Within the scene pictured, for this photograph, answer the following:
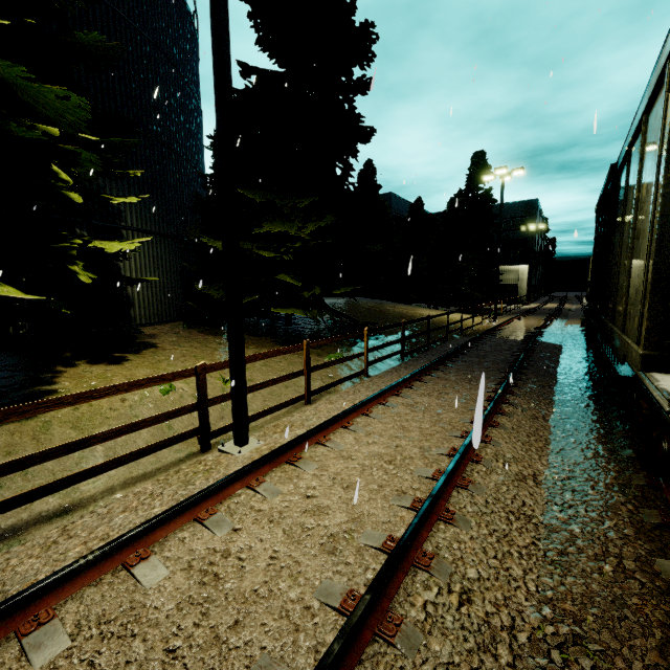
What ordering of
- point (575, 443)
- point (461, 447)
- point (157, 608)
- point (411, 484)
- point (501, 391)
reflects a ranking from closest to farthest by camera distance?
point (157, 608) < point (411, 484) < point (461, 447) < point (575, 443) < point (501, 391)

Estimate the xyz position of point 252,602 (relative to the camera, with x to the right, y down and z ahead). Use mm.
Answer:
(-633, 2060, 2580)

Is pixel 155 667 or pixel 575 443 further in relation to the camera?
pixel 575 443

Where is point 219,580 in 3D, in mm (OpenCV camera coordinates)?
(-959, 2035, 2777)

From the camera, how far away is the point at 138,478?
454cm

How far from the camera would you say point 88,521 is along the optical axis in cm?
361

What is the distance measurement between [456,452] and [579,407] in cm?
398

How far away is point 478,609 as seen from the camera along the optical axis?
2.54 meters

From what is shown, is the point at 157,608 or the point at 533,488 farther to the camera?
the point at 533,488

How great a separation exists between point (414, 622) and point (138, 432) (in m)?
4.93

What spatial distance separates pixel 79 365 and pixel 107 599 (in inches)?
227

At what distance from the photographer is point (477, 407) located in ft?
2.91

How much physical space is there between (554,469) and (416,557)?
2831mm

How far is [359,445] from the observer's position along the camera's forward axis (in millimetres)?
5133

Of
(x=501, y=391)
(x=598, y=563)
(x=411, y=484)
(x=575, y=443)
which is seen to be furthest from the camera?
(x=501, y=391)

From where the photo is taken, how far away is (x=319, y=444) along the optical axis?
5141 millimetres

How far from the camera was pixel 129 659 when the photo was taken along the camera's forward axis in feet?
7.20

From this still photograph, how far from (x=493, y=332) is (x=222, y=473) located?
640 inches

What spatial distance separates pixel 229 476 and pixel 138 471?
1.76m

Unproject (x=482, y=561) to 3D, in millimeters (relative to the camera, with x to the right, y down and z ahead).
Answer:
(1305, 2011, 2973)

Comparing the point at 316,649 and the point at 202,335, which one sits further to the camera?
the point at 202,335

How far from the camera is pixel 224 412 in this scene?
6.78m

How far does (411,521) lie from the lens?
123 inches
